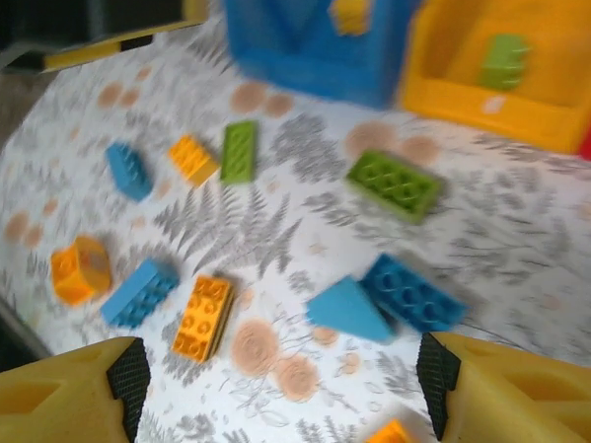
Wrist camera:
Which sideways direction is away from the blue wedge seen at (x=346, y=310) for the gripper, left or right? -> left
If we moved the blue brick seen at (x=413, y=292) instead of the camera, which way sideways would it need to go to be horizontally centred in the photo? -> left
